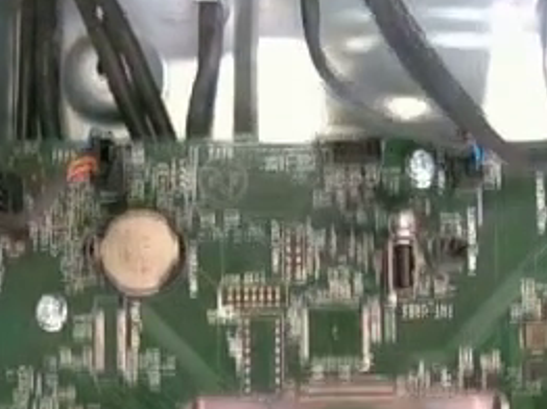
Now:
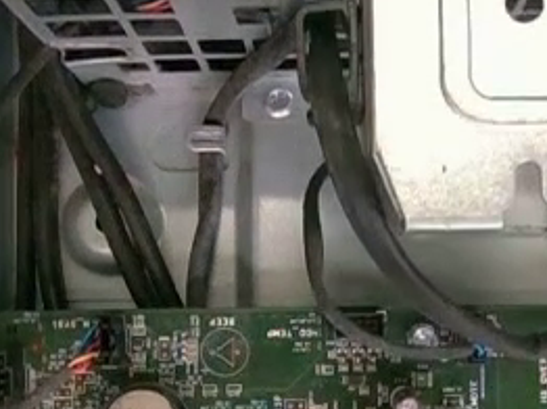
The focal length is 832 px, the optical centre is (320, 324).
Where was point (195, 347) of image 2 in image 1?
[193, 174]
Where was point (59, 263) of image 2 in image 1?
[60, 108]
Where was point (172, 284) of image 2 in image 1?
[171, 130]
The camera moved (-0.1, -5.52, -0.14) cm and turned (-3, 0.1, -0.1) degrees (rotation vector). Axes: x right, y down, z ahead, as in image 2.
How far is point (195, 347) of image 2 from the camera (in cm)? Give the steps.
Same point in image 1: (193, 174)
Lens distortion: small
Corrected for the turn = (193, 174) rotated by (3, -0.1, 0.1) degrees = (190, 128)
Shift in y = 128 − 347 = -219 px
Pixels from centre = 128 − 324 = -196 px
Depth = (focal length × move down − pixels from centre × move ahead) / shift = (832 × (-5.52) − (-196) × (-0.14)) / (-219) = (-4592.64 − 27.44) / (-219) = -4620.08 / (-219) = 21.1 cm
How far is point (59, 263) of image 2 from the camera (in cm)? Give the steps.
Same point in image 1: (60, 108)
Lens distortion: small
Corrected for the turn = (60, 108) rotated by (3, -0.1, 0.1) degrees = (55, 60)
Shift in y = 60 − 263 = -203 px
Pixels from centre = 60 − 324 = -264 px
Depth = (focal length × move down − pixels from centre × move ahead) / shift = (832 × (-5.52) − (-264) × (-0.14)) / (-203) = (-4592.64 − 36.96) / (-203) = -4629.6 / (-203) = 22.8 cm
